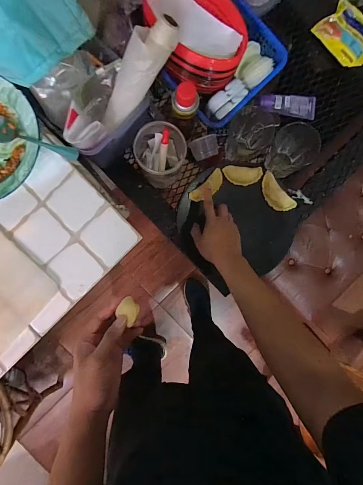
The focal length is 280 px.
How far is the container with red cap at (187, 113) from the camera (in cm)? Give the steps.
Endpoints: (189, 81), (186, 139)
Real size ≈ 11.9 cm
Size in the image = √((189 - 186)² + (139 - 81)²) = 58 px
Depth = focal length × real size / size in the image = 280 × 11.9 / 58 = 57.4 cm
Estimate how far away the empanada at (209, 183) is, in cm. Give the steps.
Endpoints: (190, 199), (221, 170)
Real size ≈ 9.5 cm
Size in the image = √((221 - 190)² + (199 - 170)²) = 42 px
Depth = focal length × real size / size in the image = 280 × 9.5 / 42 = 63.3 cm
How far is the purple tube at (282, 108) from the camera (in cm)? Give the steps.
Endpoints: (256, 104), (315, 109)
Real size ≈ 13.6 cm
Size in the image = √((315 - 256)² + (109 - 104)²) = 59 px
Depth = focal length × real size / size in the image = 280 × 13.6 / 59 = 64.5 cm
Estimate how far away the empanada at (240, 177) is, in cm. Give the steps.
Endpoints: (221, 171), (263, 173)
Real size ≈ 9.3 cm
Size in the image = √((263 - 221)² + (173 - 171)²) = 42 px
Depth = focal length × real size / size in the image = 280 × 9.3 / 42 = 62.0 cm
